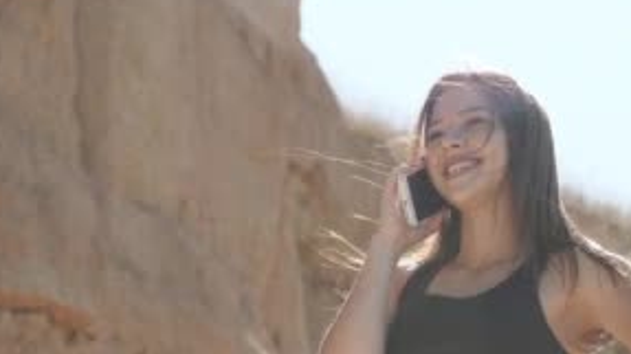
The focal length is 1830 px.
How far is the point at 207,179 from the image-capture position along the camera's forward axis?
6197 mm

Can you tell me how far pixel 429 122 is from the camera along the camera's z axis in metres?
4.01

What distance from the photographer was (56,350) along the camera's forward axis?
4.96 meters

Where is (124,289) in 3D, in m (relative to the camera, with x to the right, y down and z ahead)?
(-0.54, 0.32, 5.25)

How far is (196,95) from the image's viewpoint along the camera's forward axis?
6.35 meters

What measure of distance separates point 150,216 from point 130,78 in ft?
1.51

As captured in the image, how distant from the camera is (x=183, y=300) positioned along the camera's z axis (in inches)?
218

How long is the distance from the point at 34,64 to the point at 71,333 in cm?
83

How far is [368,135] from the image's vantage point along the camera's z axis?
1262cm

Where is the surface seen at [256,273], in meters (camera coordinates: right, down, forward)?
(-0.22, 0.35, 6.69)

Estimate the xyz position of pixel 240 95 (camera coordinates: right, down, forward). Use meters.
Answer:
(-0.27, -0.30, 6.79)

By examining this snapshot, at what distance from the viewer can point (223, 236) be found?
20.6 ft

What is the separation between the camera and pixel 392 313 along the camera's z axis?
3971mm

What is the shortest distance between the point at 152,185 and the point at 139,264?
1.39ft

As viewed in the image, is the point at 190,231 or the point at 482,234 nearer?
the point at 482,234

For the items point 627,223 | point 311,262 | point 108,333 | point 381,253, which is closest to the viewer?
point 381,253

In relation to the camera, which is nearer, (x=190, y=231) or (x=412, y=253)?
(x=412, y=253)

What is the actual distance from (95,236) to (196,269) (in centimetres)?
60

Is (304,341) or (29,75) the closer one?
(29,75)

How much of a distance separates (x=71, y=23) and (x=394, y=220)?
1915 millimetres

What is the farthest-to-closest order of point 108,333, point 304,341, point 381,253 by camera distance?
1. point 304,341
2. point 108,333
3. point 381,253

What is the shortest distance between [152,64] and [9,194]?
1.21m

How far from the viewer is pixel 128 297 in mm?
5254
